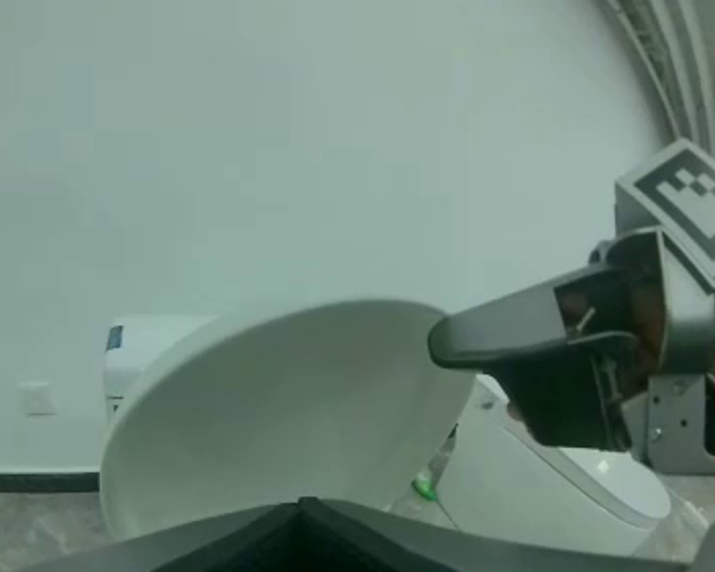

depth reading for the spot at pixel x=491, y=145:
1.006 meters
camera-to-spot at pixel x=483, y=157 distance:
0.998 meters
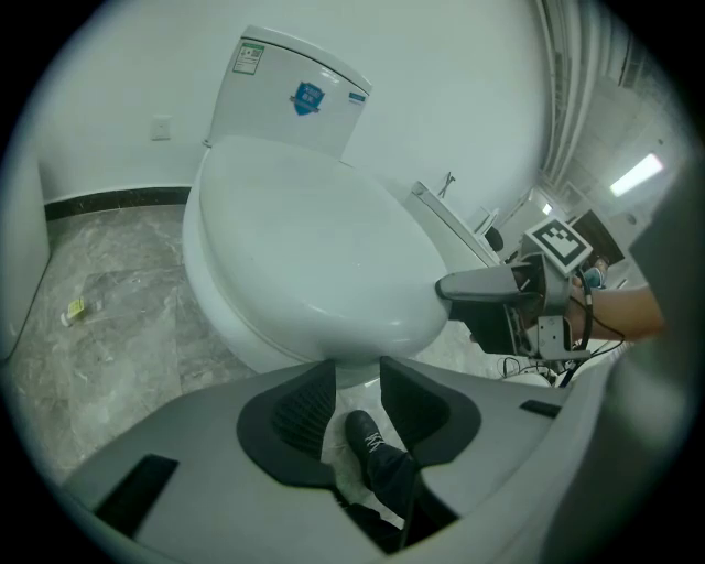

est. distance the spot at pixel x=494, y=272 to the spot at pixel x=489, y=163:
2.146 meters
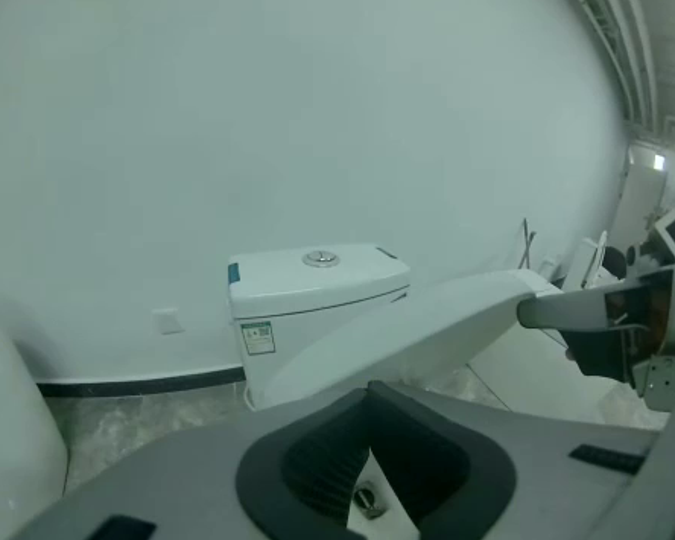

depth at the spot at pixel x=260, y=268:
0.370 meters
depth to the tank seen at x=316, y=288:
0.334 meters
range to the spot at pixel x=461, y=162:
0.809 meters
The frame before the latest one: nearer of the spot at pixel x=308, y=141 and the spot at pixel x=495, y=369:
the spot at pixel x=308, y=141
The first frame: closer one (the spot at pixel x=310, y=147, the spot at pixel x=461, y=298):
the spot at pixel x=310, y=147
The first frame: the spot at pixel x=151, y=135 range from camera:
0.513 meters
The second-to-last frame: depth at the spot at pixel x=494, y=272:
0.132 meters
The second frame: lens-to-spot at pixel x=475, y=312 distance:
0.189 meters
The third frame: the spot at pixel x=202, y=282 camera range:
0.661 meters
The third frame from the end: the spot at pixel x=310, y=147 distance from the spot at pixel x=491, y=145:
0.638 meters
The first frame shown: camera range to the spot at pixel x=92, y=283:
0.499 meters
